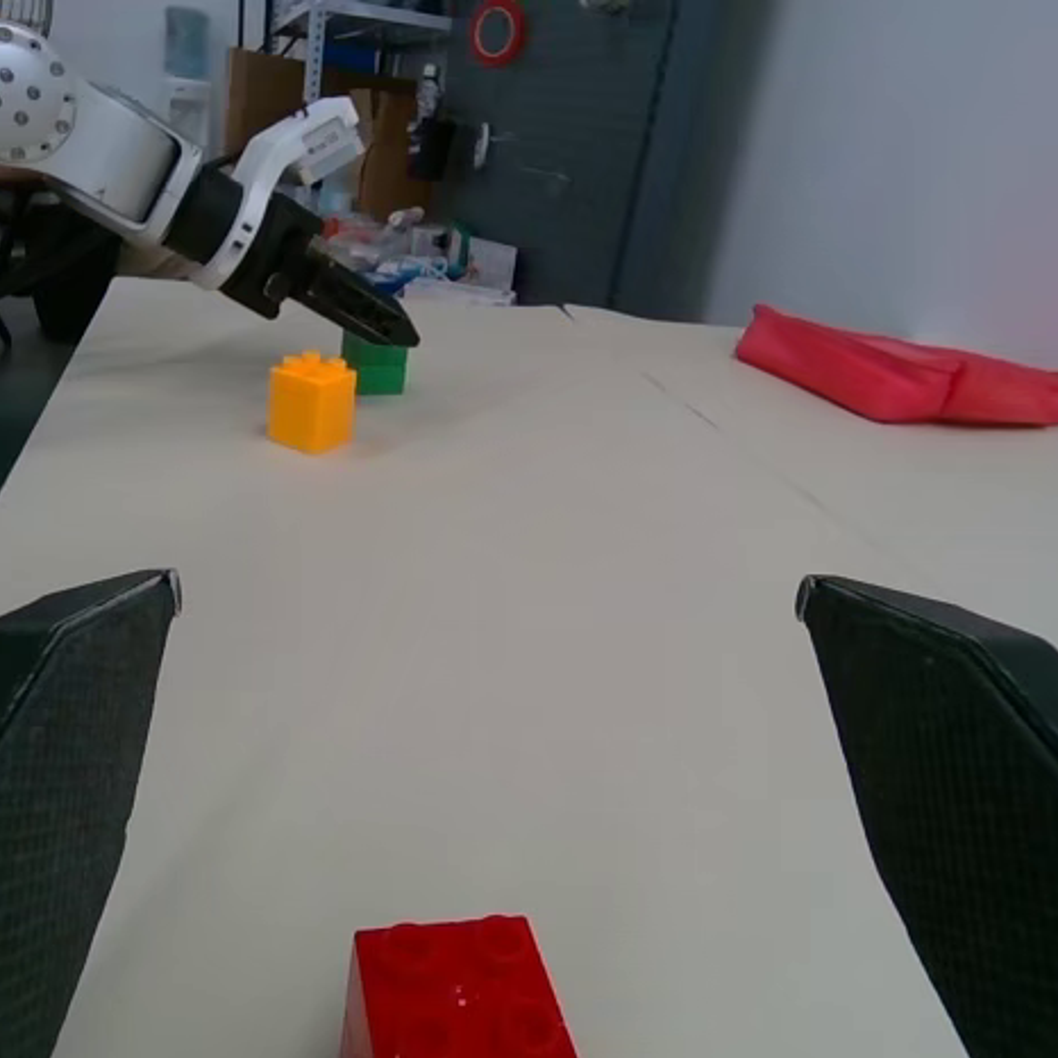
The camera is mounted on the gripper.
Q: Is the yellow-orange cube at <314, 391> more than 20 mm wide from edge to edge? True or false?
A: true
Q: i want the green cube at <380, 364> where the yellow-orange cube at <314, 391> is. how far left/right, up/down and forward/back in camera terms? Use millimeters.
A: left by 24 mm, then down by 31 mm, then back by 94 mm
